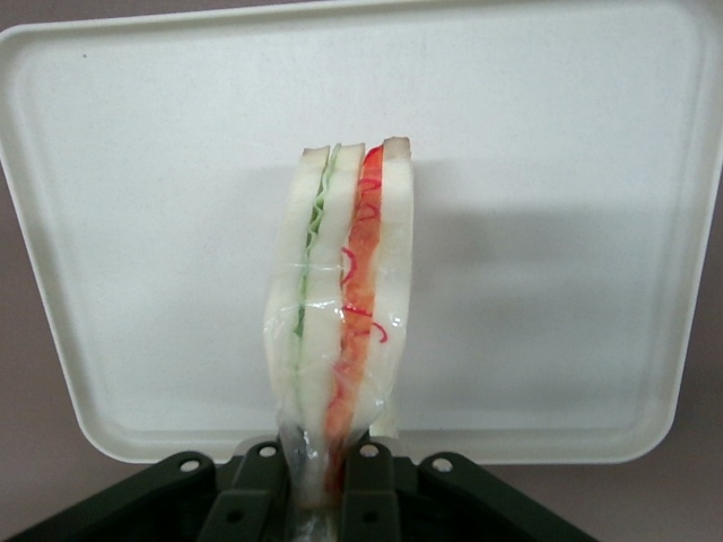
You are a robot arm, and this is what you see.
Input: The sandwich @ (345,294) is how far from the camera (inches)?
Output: About 5.3 in from the camera.
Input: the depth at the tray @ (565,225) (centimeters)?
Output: Somewhere near 23.8 cm.
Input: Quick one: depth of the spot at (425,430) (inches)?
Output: Estimated at 11.2 in.
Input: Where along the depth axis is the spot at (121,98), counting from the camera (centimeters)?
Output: It's about 23.4 cm away.
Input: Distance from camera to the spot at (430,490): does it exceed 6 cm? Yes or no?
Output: Yes.
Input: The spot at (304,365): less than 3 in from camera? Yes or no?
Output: No.
